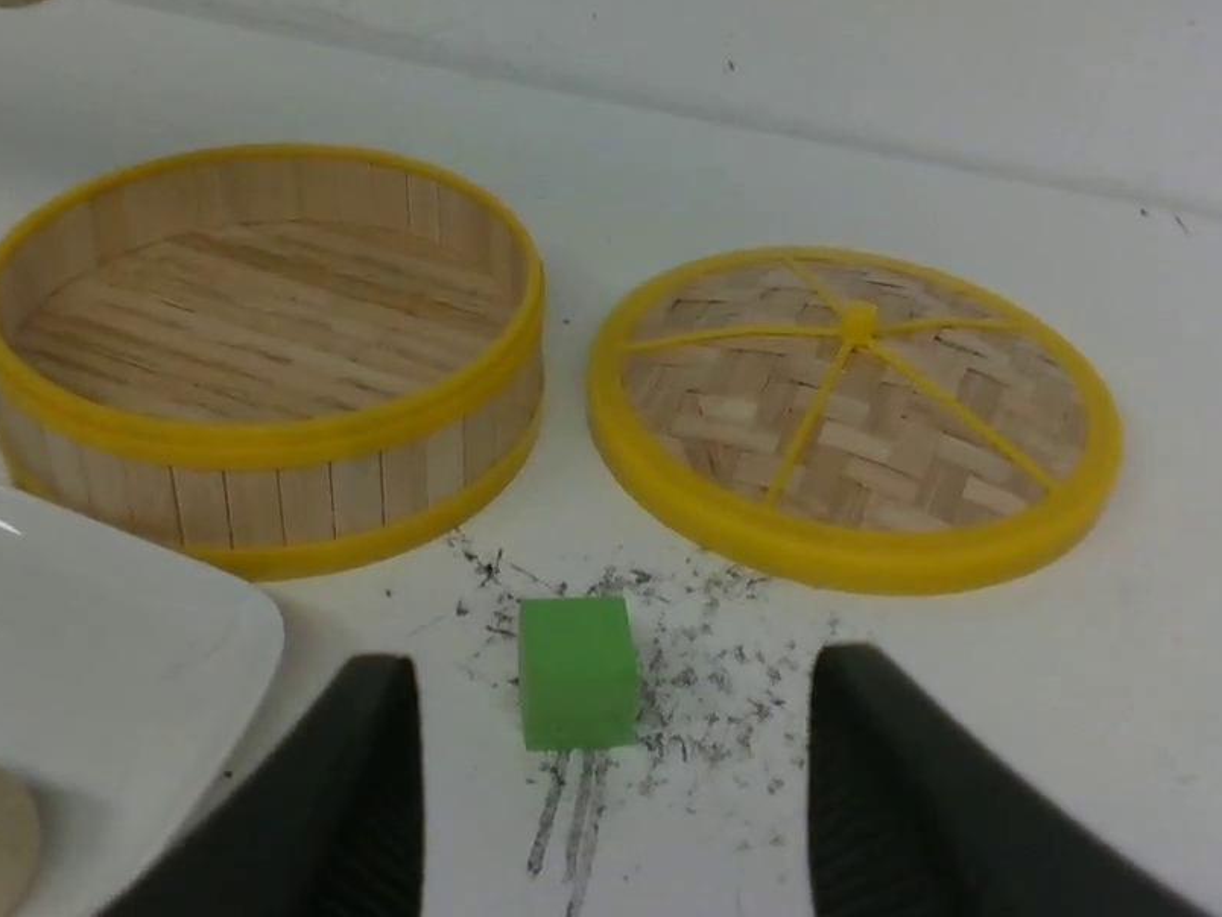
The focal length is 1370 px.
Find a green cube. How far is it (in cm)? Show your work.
Position in the image: (576, 637)
Opposite edges: (575, 597), (580, 748)
Size in the image = sqrt((580 - 575)^2 + (748 - 597)^2) = 151 px
Actual size ≈ 4.8 cm
Depth = focal length * actual size / size in the image = 1370 * 4.8 / 151 = 43.5 cm
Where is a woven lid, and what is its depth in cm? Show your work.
Position in the image: (861, 428)
Opposite edges: (590, 369), (1115, 474)
Size in the image = sqrt((1115 - 590)^2 + (474 - 369)^2) = 535 px
Actual size ≈ 21.3 cm
Depth = focal length * actual size / size in the image = 1370 * 21.3 / 535 = 54.5 cm
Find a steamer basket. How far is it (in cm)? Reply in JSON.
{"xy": [259, 310], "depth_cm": 60.0}
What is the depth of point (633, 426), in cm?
55.5
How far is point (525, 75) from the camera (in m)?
0.86
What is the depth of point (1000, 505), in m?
0.52
